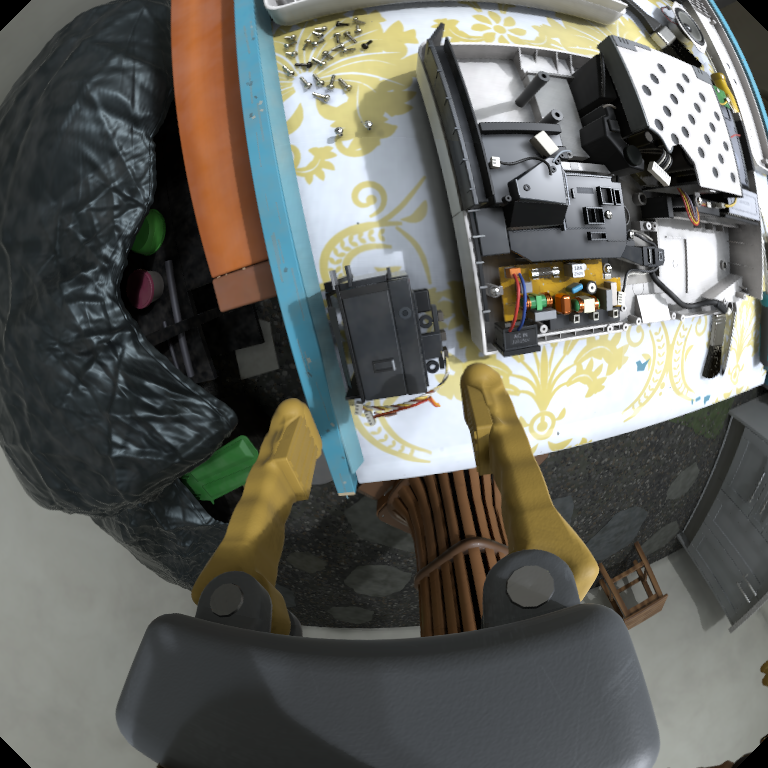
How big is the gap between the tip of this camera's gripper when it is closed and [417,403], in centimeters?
4.6

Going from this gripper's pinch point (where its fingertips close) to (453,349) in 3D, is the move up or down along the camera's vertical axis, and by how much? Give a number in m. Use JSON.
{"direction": "up", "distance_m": 0.038}

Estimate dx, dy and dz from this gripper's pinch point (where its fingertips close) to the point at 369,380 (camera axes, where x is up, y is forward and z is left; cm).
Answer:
(1.4, 3.2, 0.9)

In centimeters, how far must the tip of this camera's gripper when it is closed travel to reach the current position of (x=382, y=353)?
3.8

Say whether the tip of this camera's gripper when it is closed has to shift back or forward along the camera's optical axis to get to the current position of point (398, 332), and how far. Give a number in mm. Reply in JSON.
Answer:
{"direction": "forward", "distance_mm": 22}

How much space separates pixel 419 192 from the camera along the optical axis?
0.184 m

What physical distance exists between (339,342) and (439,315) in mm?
58

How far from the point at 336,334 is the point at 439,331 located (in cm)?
5.8

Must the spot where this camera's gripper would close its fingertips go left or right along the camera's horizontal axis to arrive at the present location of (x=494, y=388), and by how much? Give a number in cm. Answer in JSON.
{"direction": "right", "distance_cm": 4.0}

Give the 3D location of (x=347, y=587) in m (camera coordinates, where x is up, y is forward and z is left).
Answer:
(-1.138, 1.496, 0.204)

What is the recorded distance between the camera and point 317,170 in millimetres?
180

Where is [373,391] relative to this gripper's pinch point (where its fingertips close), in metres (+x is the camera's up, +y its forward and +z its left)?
(0.008, 0.034, 0.007)

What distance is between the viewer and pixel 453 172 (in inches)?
5.70

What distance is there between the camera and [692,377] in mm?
221

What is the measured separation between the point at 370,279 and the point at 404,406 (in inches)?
2.87

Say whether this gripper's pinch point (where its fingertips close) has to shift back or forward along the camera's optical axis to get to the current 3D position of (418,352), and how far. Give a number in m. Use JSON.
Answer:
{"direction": "forward", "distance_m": 0.026}

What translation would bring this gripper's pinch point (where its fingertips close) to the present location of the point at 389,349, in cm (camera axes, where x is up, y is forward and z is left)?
(3.0, 2.5, -0.2)

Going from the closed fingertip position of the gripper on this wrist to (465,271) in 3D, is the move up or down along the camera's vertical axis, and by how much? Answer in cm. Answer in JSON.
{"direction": "up", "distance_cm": 8.3}

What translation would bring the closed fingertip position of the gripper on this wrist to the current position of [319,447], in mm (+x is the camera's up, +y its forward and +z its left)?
(-16, 3, 30)

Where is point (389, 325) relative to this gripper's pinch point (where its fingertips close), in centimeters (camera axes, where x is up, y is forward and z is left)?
(4.1, 2.0, -0.2)
